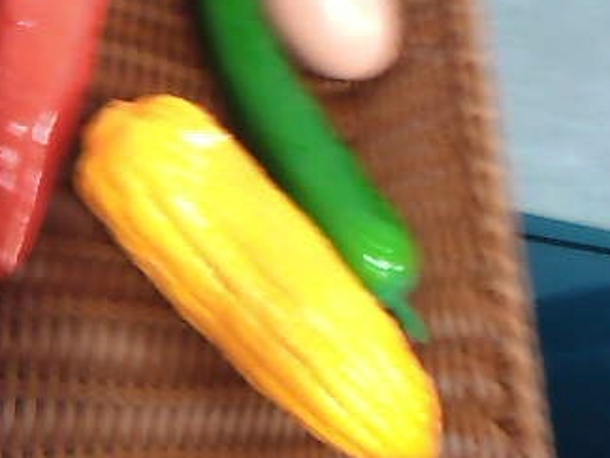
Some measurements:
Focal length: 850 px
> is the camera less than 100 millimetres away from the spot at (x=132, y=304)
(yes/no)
No.
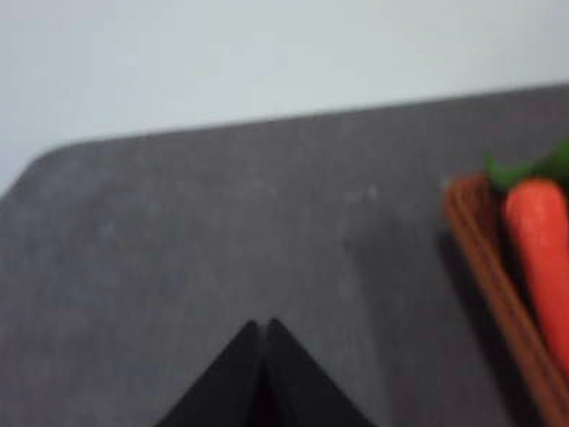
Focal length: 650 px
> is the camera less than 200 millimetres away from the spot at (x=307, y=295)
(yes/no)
No.
